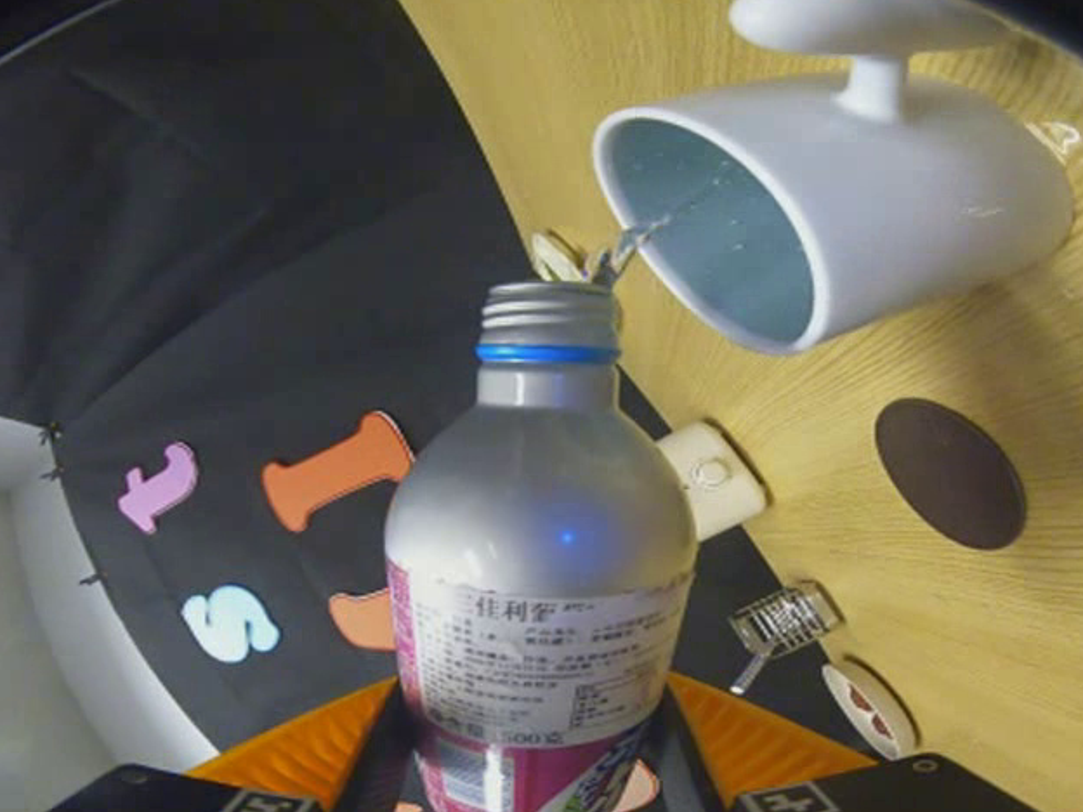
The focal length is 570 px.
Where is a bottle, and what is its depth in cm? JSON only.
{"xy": [538, 510], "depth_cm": 9.1}
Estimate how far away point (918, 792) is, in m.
0.059
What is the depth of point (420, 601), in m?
0.100
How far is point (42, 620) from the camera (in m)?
1.409
